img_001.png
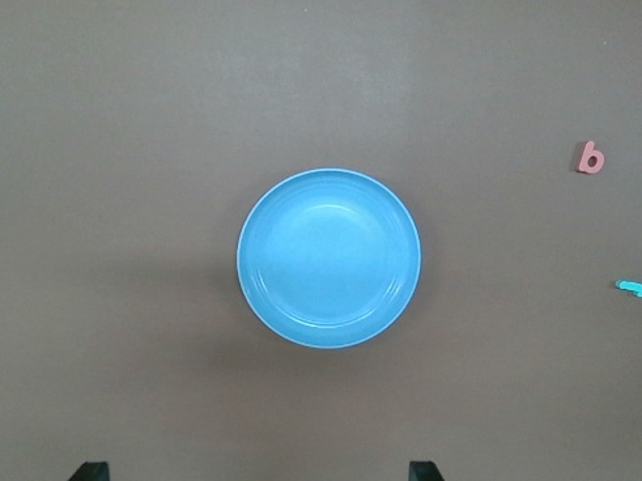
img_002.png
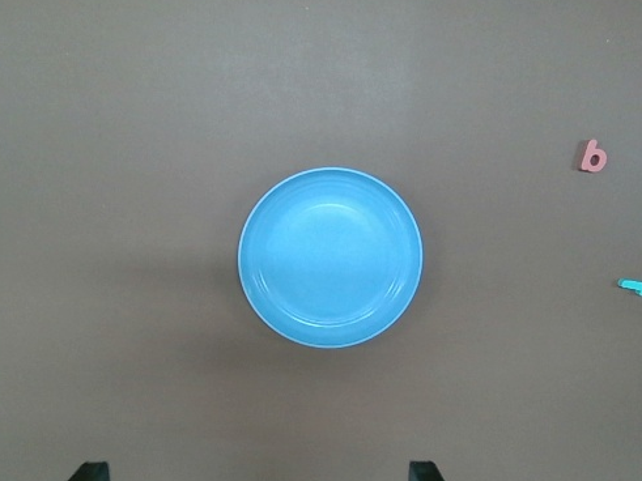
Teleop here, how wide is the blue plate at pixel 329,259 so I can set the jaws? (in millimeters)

198 mm

